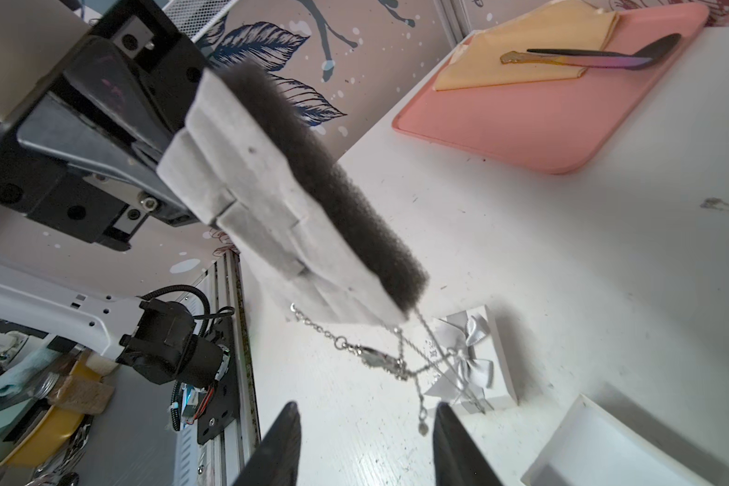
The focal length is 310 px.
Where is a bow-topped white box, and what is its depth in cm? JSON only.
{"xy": [465, 332], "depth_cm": 27.5}
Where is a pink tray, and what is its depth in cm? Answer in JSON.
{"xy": [540, 125], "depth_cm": 41.8}
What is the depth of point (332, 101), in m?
0.706
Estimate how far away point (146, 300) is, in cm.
45.8
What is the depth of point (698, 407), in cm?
20.6
